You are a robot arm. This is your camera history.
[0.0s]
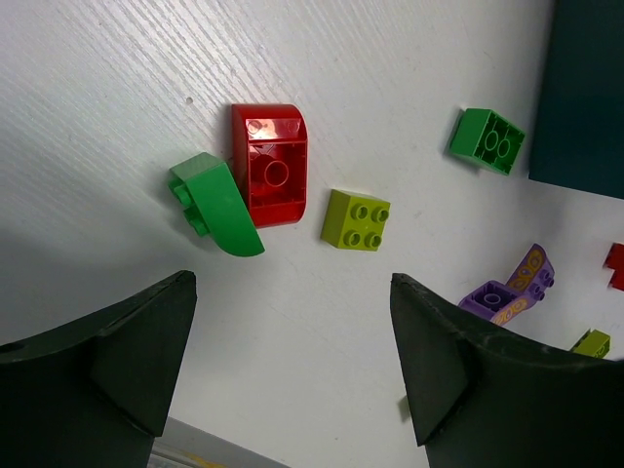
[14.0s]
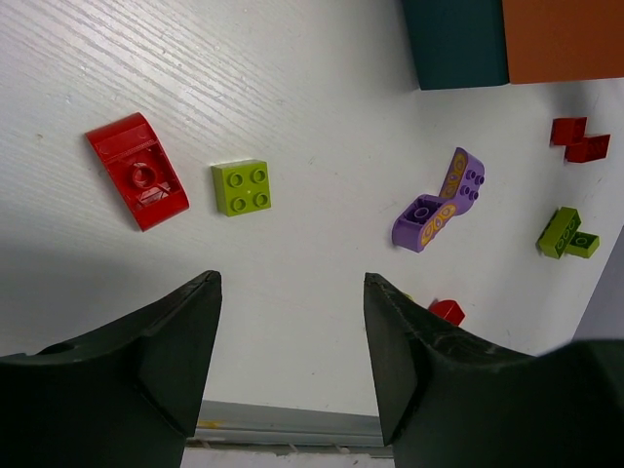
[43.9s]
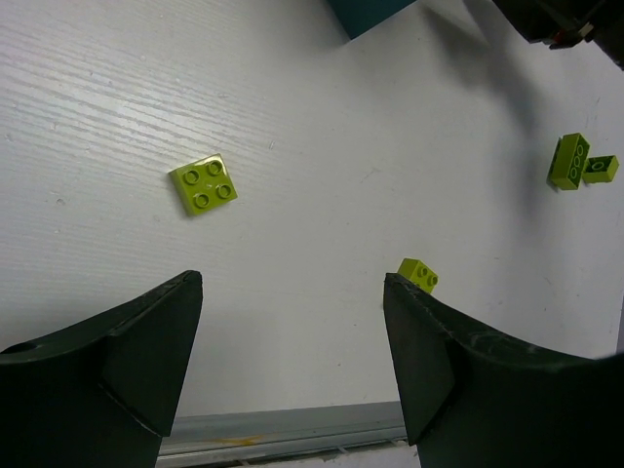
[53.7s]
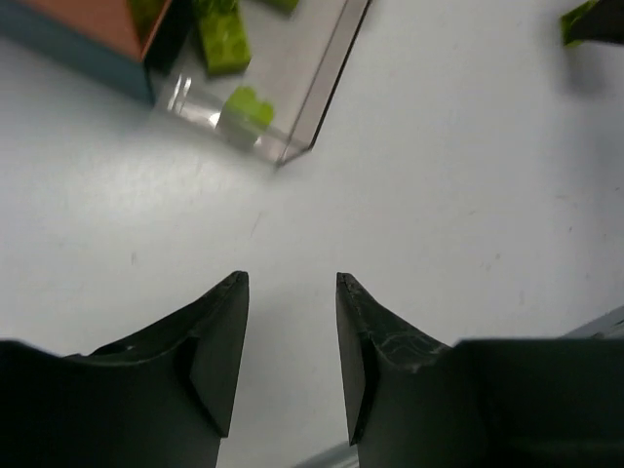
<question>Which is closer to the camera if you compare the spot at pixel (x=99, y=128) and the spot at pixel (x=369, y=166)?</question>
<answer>the spot at pixel (x=99, y=128)</answer>
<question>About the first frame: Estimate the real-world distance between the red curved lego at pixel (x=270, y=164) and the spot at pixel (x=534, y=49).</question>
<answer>roughly 23.2 cm</answer>
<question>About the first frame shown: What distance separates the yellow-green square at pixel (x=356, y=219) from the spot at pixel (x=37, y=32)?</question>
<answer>roughly 16.3 cm</answer>
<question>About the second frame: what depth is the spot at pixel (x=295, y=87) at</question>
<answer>roughly 27.0 cm</answer>
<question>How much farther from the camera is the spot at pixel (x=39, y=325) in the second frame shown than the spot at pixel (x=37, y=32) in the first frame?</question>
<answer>8.1 cm</answer>
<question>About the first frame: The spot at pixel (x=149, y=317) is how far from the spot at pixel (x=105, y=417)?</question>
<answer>roughly 2.8 cm</answer>
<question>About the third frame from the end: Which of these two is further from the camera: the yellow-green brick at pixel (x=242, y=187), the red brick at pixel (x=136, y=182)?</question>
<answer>the yellow-green brick</answer>
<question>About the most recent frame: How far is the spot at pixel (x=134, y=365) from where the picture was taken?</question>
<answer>roughly 5.3 cm</answer>
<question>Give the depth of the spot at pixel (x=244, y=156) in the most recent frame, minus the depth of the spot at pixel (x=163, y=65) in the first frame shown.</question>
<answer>13.8 cm</answer>
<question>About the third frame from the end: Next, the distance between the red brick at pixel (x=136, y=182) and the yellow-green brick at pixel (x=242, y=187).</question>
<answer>roughly 6.4 cm</answer>
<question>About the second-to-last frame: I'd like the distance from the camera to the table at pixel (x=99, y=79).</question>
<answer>roughly 22.8 cm</answer>
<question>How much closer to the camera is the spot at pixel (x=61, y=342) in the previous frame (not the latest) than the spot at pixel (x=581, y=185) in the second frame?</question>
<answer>46.6 cm</answer>
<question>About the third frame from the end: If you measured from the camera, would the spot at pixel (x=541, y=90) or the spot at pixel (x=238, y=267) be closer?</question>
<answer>the spot at pixel (x=238, y=267)</answer>
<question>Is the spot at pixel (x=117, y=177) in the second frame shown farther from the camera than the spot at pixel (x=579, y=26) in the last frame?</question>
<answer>no</answer>
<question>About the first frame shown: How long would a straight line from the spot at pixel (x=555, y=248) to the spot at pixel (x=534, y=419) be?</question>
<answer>roughly 40.2 cm</answer>
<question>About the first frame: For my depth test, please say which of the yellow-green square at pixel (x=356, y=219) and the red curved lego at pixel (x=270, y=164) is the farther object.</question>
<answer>the yellow-green square</answer>
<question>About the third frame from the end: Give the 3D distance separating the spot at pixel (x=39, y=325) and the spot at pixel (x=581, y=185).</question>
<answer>roughly 65.2 cm</answer>
